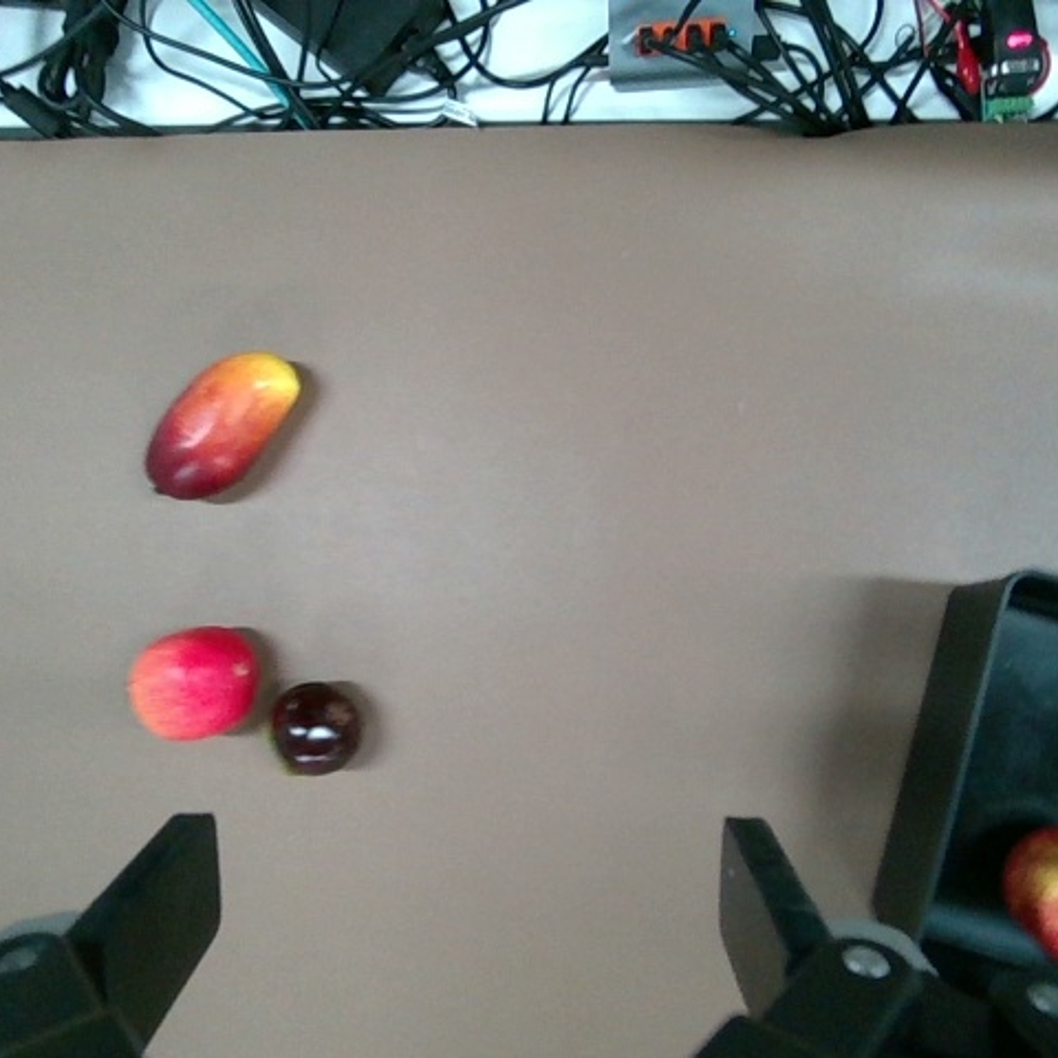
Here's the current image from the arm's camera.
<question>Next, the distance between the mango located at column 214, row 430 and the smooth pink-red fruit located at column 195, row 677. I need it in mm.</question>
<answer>159 mm</answer>
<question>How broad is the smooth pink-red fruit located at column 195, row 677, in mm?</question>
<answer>82 mm</answer>
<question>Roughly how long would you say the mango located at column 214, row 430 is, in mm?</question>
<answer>112 mm</answer>
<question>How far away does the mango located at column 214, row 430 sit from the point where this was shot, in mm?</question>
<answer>552 mm</answer>
